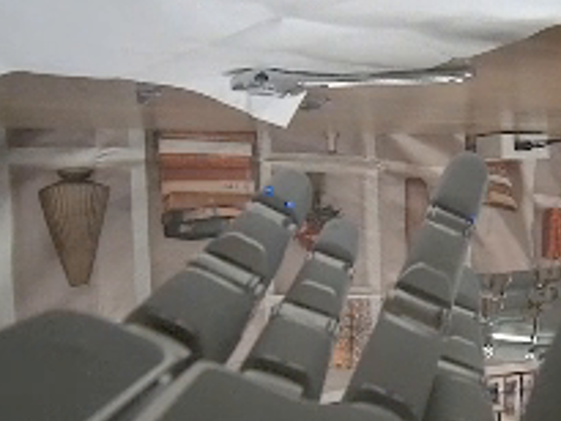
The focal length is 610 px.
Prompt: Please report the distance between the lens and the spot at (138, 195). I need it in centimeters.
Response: It's roughly 88.5 centimeters from the lens.

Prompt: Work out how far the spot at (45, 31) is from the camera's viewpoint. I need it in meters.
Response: I'd say 0.384 meters.

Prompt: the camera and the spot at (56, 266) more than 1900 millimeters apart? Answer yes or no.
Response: no

